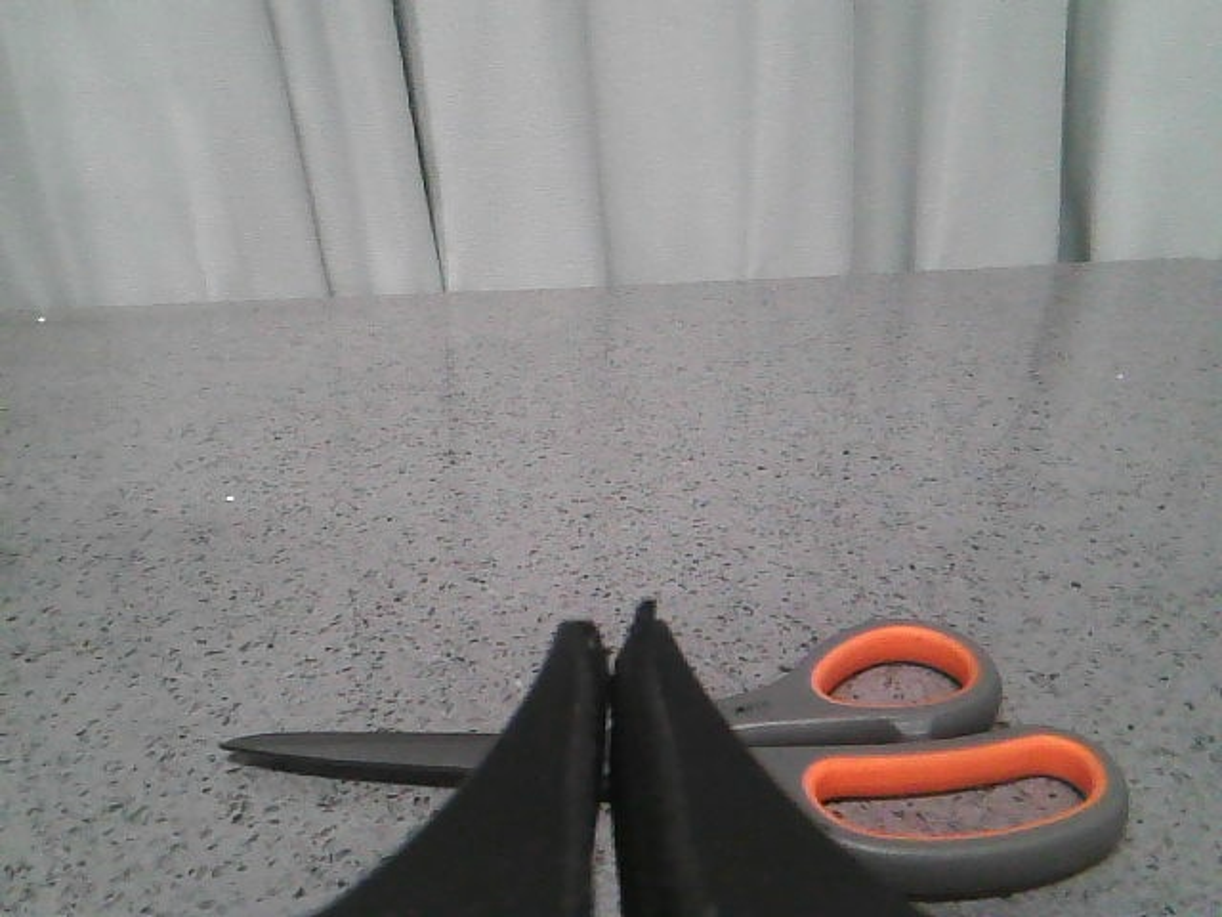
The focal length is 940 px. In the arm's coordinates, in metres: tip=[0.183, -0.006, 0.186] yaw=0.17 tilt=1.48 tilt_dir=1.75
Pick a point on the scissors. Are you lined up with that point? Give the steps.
Scissors: at (829, 749)
Going straight down, the gripper lands: below the image
Gap right in the image: about 0.047 m
Gap up in the image: about 0.067 m
Image right, in the arm's axes = (cos(yaw), sin(yaw)) = (cos(0.17), sin(0.17)) = (0.986, 0.169)
Image up, in the arm's axes = (-sin(yaw), cos(yaw)) = (-0.169, 0.986)
Move = gap right * image right + gap up * image up = 0.047 * (0.986, 0.169) + 0.067 * (-0.169, 0.986) = (0.035, 0.074) m
New position = tip + move = (0.183, -0.006) + (0.035, 0.074) = (0.218, 0.068) m
Length of the move = sqrt(0.035^2 + 0.074^2) = 0.082 m
Lined up (within 0.02 m)? 0.082 >= 0.02, so no
